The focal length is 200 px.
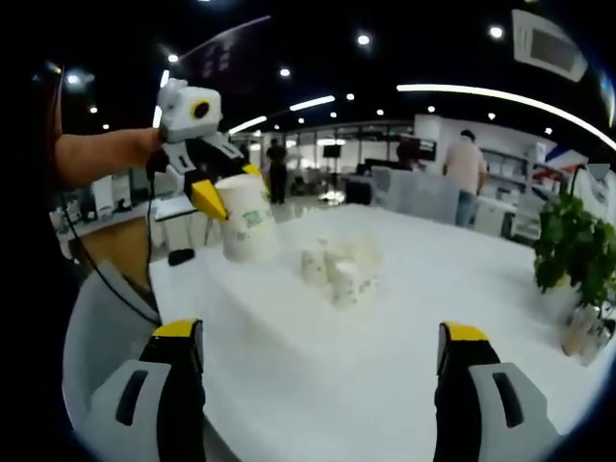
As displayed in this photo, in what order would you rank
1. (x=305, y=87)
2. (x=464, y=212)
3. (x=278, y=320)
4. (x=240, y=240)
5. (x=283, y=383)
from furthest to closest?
(x=305, y=87) → (x=464, y=212) → (x=278, y=320) → (x=283, y=383) → (x=240, y=240)

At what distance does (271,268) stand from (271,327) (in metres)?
0.23

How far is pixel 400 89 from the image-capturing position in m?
2.77

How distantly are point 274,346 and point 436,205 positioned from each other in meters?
1.09

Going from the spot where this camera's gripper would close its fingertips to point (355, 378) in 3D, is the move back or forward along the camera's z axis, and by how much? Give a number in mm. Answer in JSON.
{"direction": "forward", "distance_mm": 104}

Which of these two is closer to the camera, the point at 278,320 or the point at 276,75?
the point at 278,320

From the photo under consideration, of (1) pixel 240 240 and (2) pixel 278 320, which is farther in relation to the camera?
(2) pixel 278 320

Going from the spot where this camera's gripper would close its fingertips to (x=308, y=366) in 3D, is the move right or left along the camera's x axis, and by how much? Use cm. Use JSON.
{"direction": "left", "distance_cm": 2.4}

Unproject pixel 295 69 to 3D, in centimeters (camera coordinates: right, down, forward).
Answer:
(-40.0, -296.6, 278.6)

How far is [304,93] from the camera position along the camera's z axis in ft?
12.87

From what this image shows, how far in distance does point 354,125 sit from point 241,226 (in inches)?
240.34

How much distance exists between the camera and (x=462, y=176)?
5.715 ft

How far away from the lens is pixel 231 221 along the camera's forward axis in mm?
190

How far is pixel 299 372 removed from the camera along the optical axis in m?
0.24

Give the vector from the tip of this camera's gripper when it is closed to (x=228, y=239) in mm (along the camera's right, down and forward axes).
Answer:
(-105, -50, 74)

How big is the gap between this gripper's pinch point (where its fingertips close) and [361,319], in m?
0.26

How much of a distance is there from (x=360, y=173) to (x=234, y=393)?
5.07 metres

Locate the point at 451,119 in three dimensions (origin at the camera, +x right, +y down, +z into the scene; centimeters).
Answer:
(326.4, -277.5, 357.3)

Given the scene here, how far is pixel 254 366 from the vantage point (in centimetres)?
24.7

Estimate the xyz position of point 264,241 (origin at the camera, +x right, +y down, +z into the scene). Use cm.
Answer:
(-5.6, 0.7, 21.0)

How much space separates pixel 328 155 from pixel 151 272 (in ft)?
15.99

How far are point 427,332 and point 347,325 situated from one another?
15.2cm

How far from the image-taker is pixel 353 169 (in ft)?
17.89

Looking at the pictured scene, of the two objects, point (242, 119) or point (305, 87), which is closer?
point (305, 87)

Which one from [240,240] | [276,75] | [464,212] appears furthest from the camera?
[276,75]

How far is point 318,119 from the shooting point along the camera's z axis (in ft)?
17.48

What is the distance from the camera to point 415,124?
424.2 centimetres
